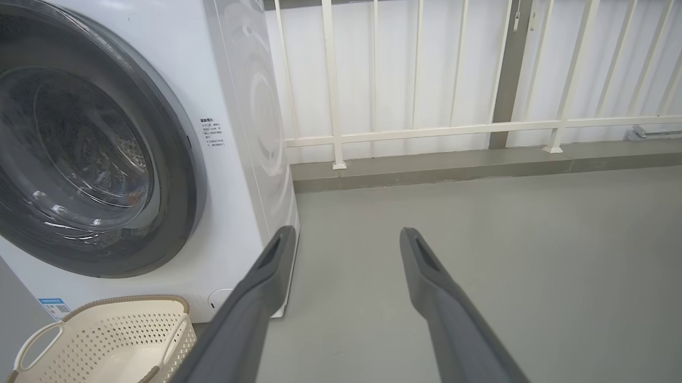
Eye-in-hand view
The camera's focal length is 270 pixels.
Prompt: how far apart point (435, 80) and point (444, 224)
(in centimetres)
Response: Roughly 70.4cm

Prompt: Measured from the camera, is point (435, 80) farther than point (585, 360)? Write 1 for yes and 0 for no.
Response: 1

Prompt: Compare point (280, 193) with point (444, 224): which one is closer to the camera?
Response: Point (280, 193)

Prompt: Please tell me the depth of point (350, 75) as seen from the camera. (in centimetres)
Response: Roughly 121.0cm

